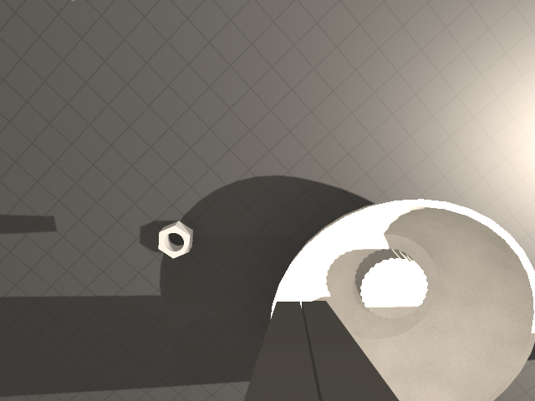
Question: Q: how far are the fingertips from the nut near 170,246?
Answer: 102 millimetres

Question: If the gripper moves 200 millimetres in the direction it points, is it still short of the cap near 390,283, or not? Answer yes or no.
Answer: no

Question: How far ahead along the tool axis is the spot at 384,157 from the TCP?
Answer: 84 millimetres

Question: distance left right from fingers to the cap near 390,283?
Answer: right: 53 millimetres

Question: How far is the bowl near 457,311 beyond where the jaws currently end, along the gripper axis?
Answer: 68 millimetres

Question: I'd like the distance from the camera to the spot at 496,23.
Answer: 167 millimetres

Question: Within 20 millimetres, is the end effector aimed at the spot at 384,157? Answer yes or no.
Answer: no

